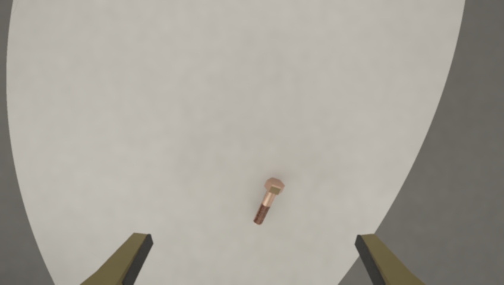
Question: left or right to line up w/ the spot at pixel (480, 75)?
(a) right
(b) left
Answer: (a)

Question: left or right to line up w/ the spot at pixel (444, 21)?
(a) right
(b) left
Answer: (a)

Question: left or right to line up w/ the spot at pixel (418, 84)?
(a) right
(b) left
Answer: (a)

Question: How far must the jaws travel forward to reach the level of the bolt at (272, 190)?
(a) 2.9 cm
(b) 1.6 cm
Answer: (b)

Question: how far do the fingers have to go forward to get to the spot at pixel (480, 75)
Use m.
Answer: 0.017 m

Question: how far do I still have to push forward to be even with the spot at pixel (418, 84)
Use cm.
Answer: 1.9 cm

